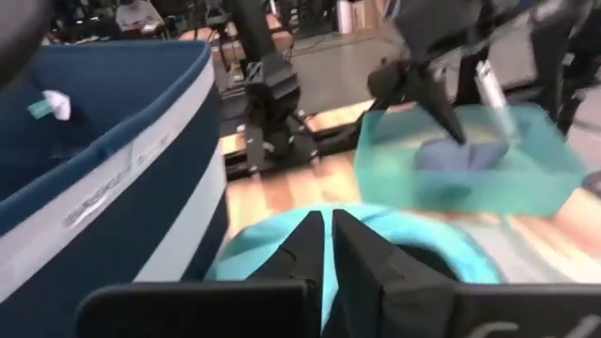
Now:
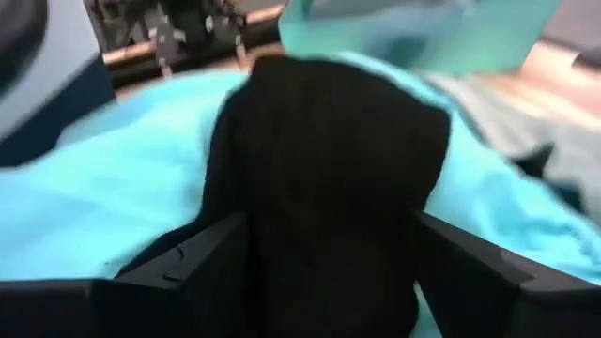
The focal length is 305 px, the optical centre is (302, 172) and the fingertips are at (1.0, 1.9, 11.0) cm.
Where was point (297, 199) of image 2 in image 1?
out of view
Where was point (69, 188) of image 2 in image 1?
out of view
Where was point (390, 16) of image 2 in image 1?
[441, 173]
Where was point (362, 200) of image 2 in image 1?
out of view
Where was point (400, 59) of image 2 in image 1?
[448, 199]
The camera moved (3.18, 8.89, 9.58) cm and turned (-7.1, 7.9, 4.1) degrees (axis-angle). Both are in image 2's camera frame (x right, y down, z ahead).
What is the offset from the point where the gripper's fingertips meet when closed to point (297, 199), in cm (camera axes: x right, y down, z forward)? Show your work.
In image 1: out of view, so can't triangulate
Estimated depth ≈ 10.9 cm
Right of the camera = (x - centre x) × depth / focal length = (297 - 302) × 10.9 / 305 = -0.2 cm
Down from the camera = (y - centre y) × depth / focal length = (199 - 172) × 10.9 / 305 = 1.0 cm
From the fingertips = (right, down, depth) - fingertips = (-0.2, 1.0, 10.9) - (1.0, 1.9, 11.0) = (-1.2, -0.9, -0.1) cm
Between the fingers? yes
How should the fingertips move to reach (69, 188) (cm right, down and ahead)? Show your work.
In image 1: out of view, so can't triangulate
Estimated depth ≈ 10.8 cm
Right of the camera = (x - centre x) × depth / focal length = (69 - 302) × 10.8 / 305 = -8.3 cm
Down from the camera = (y - centre y) × depth / focal length = (188 - 172) × 10.8 / 305 = 0.6 cm
From the fingertips = (right, down, depth) - fingertips = (-8.3, 0.6, 10.8) - (1.0, 1.9, 11.0) = (-9.3, -1.3, -0.2) cm
Between the fingers? no
